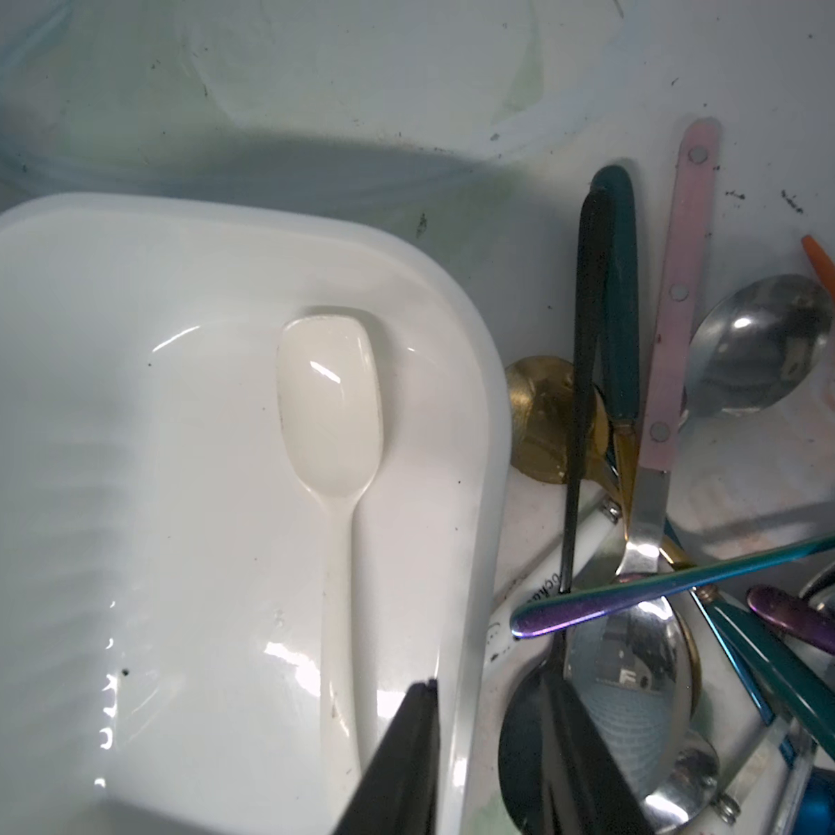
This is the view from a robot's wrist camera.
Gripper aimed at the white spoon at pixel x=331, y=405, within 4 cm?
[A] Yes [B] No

B

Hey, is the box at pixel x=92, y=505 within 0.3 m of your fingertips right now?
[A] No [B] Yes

B

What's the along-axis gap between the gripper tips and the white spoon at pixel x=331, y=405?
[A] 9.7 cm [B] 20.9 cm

A

